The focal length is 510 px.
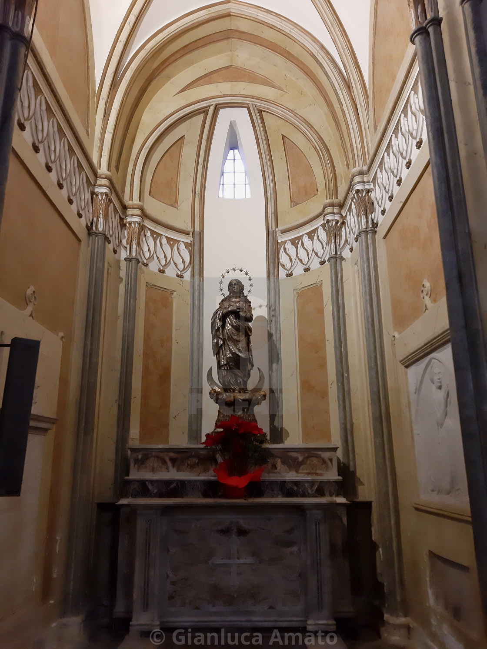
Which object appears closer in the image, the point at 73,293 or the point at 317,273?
the point at 73,293

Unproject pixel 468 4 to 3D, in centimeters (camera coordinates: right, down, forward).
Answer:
(152, -217, 346)

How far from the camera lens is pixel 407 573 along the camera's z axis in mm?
4969

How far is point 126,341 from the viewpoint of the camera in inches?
273

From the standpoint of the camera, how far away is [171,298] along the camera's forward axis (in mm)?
7859

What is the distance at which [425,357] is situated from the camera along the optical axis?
4625mm

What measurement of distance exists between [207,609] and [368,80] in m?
6.30

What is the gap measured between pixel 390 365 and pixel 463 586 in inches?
92.2

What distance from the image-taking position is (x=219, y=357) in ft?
23.0

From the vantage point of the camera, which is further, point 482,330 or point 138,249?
point 138,249

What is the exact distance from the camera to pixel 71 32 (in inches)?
226

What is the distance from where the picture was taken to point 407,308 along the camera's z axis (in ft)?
16.8

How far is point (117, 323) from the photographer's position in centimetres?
693

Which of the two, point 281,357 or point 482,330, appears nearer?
point 482,330

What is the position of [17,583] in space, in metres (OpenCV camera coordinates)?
(-1.90, 2.17, 4.27)

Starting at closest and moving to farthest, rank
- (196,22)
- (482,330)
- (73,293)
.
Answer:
(482,330) < (73,293) < (196,22)

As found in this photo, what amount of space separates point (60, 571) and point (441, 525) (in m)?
3.69

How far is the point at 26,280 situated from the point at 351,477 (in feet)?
14.3

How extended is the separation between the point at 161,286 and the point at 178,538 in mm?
3785

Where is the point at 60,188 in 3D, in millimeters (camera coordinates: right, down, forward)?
(-1914, -1424, 5332)

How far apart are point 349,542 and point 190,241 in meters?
5.05

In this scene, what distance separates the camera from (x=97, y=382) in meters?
6.03

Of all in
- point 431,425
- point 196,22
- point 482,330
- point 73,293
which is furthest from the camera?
point 196,22
